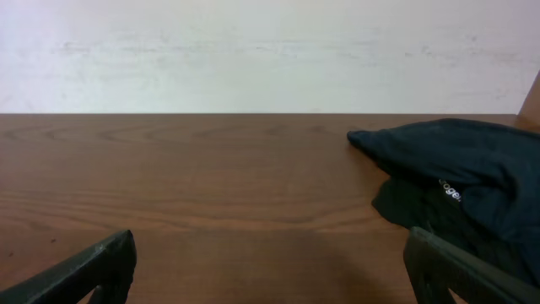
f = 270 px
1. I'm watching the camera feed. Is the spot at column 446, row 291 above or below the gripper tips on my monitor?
below
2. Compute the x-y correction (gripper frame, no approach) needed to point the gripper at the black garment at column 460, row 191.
9.3 inches to the right, 4.4 inches down
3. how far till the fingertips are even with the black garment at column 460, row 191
8.4 inches
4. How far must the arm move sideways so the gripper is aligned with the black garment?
9.3 inches to the right
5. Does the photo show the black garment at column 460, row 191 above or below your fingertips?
above
